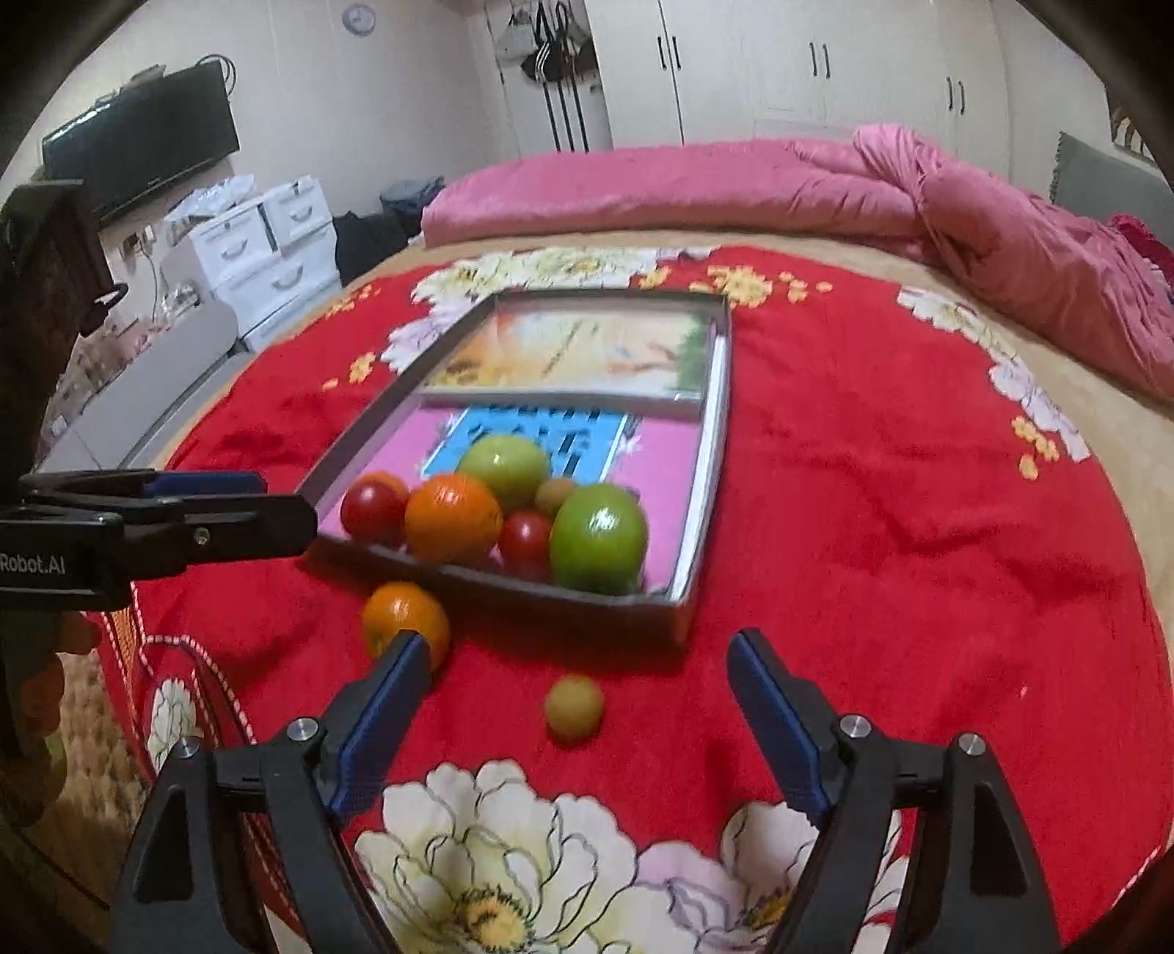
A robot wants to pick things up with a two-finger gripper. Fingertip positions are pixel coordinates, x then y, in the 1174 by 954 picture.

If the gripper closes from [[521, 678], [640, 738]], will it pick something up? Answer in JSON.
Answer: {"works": true}

